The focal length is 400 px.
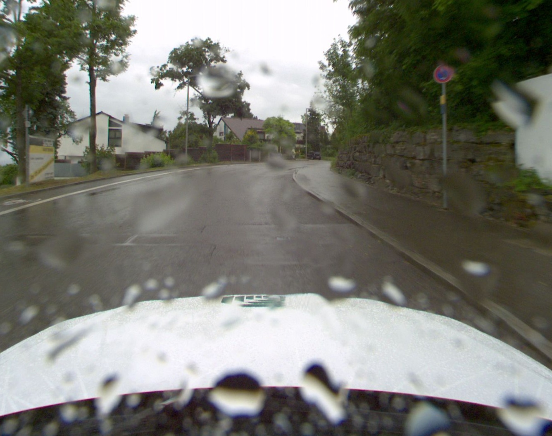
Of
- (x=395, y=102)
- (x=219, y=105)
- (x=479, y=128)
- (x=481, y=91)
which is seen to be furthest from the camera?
(x=219, y=105)

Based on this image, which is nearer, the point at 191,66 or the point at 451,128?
the point at 451,128

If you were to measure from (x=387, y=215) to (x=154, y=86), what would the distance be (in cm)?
3662

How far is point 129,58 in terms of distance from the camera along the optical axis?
21048 millimetres

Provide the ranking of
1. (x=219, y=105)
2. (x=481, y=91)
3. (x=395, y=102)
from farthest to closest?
1. (x=219, y=105)
2. (x=395, y=102)
3. (x=481, y=91)

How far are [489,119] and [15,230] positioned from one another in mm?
11004

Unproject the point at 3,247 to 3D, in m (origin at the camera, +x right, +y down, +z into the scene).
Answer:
(-4.32, 0.46, 6.23)

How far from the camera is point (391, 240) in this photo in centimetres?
642

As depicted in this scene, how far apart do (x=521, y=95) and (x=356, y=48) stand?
7568 mm

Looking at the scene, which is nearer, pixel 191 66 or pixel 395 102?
pixel 395 102

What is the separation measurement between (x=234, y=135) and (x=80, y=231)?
5683 centimetres

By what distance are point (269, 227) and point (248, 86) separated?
36288 millimetres

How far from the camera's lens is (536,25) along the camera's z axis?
10.1 m

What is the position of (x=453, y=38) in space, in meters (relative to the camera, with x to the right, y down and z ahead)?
(5.37, -5.37, 11.81)

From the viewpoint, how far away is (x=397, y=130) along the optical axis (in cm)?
1361

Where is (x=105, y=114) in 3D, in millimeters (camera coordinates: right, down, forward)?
(-20157, -11886, 44671)

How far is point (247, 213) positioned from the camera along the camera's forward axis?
30.9 feet

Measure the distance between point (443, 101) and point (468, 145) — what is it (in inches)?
47.0

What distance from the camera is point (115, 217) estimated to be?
8816 mm

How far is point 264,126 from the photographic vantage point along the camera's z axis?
65.9m

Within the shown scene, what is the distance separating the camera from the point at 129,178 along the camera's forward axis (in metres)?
19.7

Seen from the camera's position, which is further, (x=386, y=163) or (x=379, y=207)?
(x=386, y=163)

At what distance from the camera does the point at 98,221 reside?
8.27m
